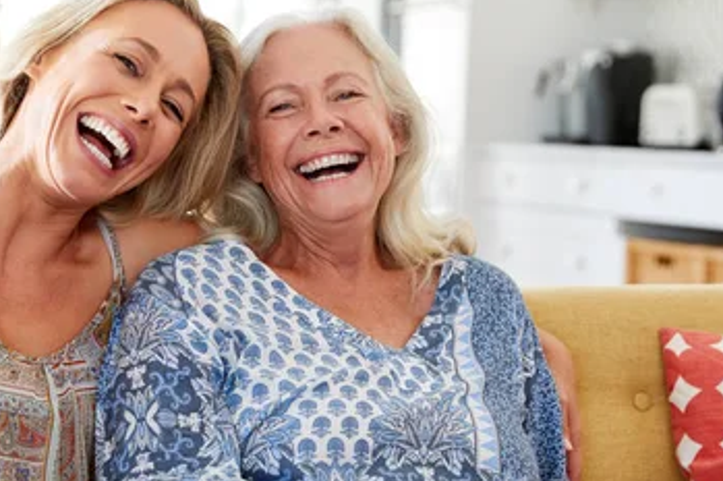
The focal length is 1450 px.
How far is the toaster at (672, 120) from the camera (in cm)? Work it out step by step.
Endpoints: (639, 116), (703, 116)
Physical span ≈ 22.8 cm
Span in the image = 703 - 639 = 64 px
Depth = focal length × physical span / span in the image = 1450 × 22.8 / 64 = 516.6 cm
